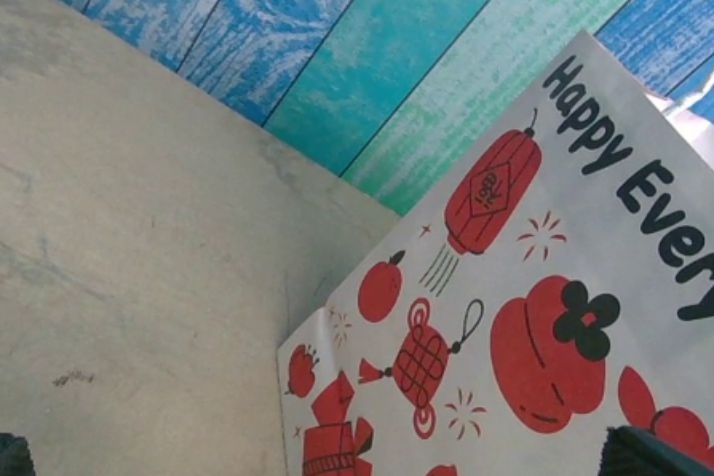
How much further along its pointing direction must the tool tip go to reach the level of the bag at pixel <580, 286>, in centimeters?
12.7 centimeters.
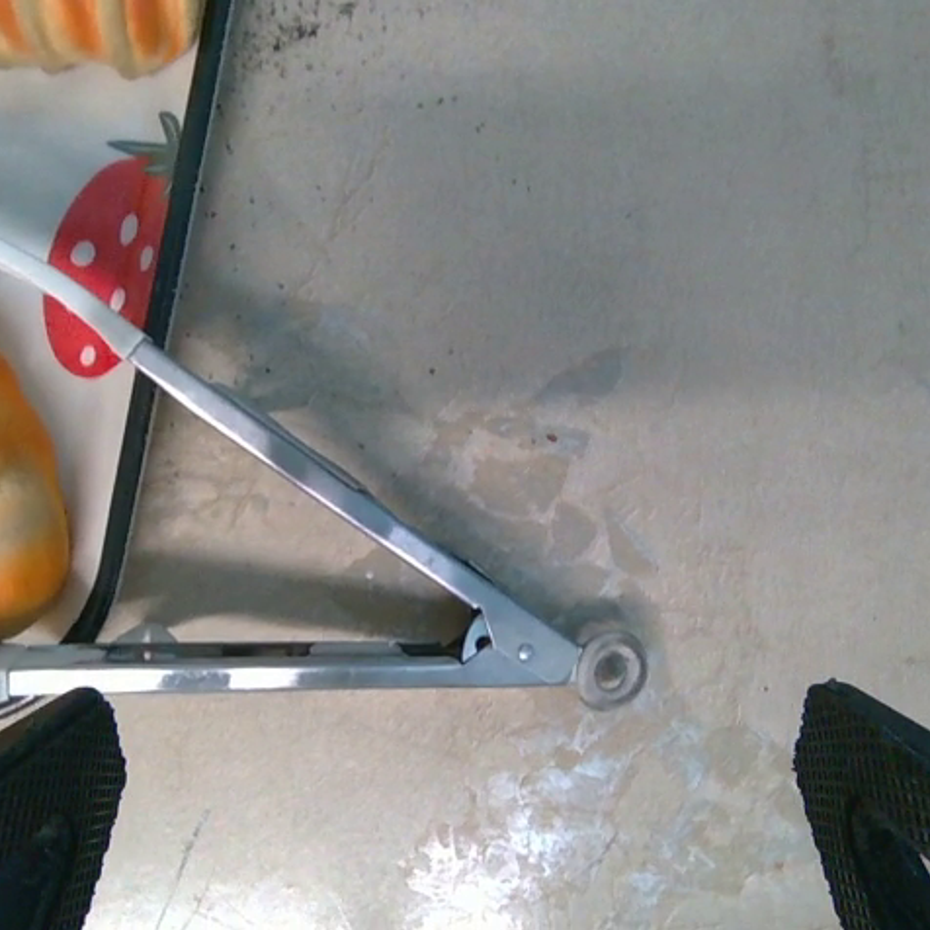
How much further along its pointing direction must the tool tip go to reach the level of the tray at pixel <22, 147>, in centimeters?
17.2 centimeters.
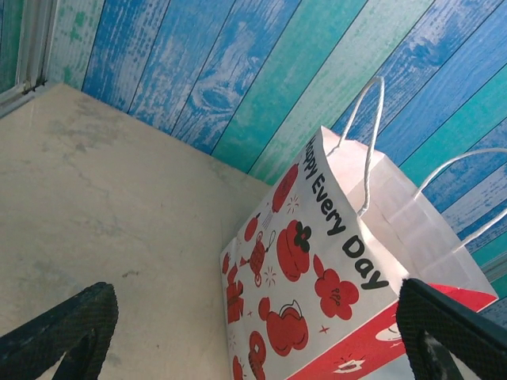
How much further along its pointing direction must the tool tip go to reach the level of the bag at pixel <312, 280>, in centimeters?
13.5 centimeters.
